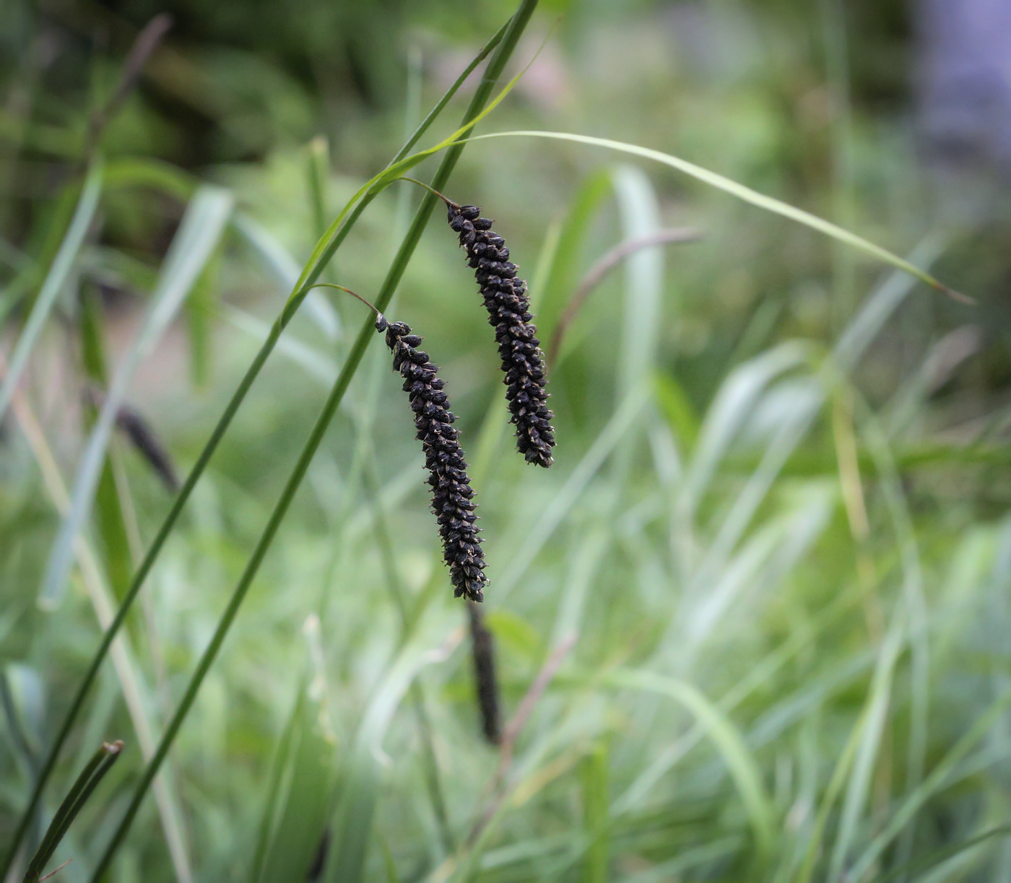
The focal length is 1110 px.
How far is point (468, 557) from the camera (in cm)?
14.4
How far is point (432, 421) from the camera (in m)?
0.144
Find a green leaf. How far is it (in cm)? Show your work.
Location: (744, 195)
Endpoints: (469, 138), (962, 296)
Size in the image = sqrt((962 - 469)^2 + (296 - 138)^2) = 518 px
True size ≈ 7.2 cm
Distance = focal length * true size / size in the image = 1110 * 7.2 / 518 = 15.4 cm
